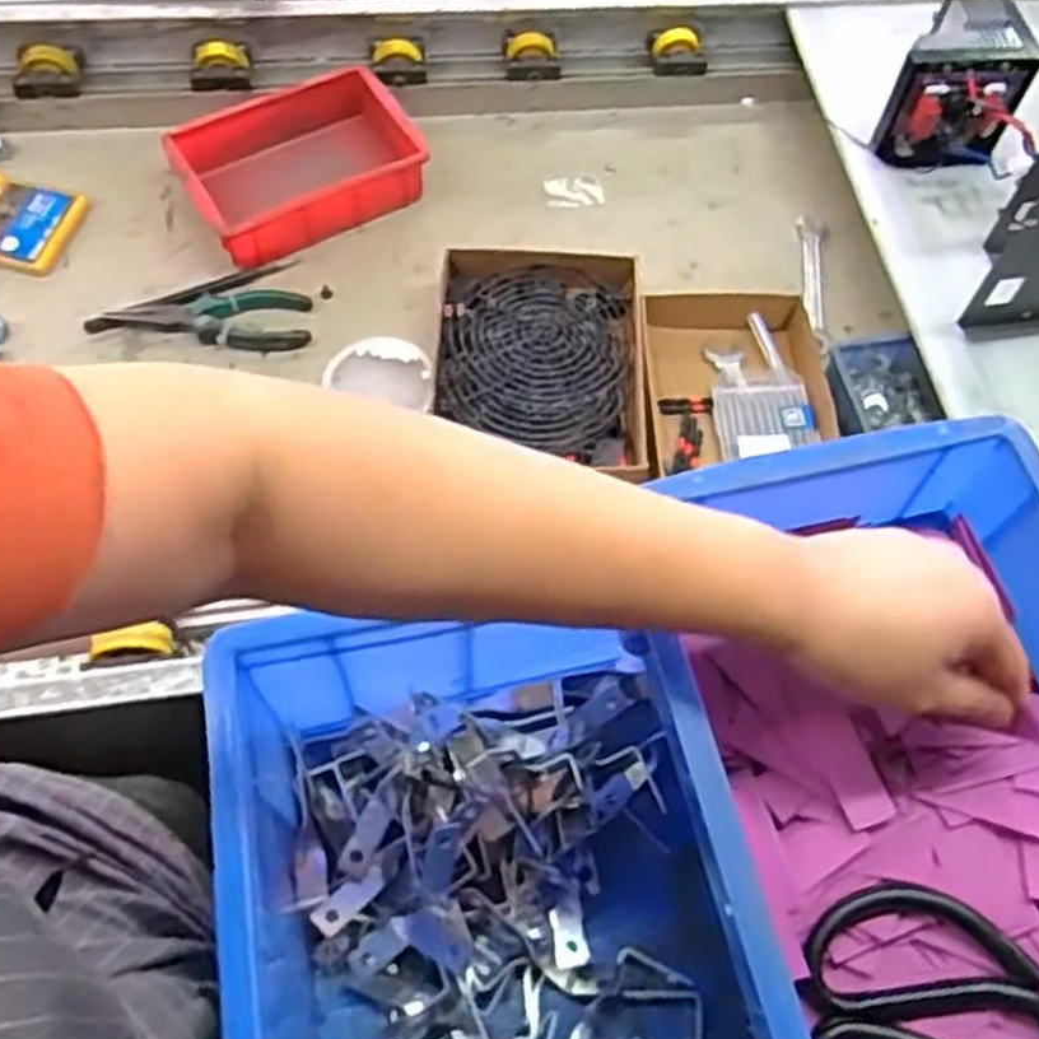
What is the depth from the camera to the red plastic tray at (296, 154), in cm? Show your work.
Opposite edges: (194, 208), (411, 121)
Real span across the line of sight ≈ 20.8 cm
Span in the image = √((411 − 194)² + (208 − 121)²) = 234 px
Focal length ≈ 990 px
Depth = focal length × real span ÷ span in the image = 990 × 20.8 ÷ 234 = 88.0 cm
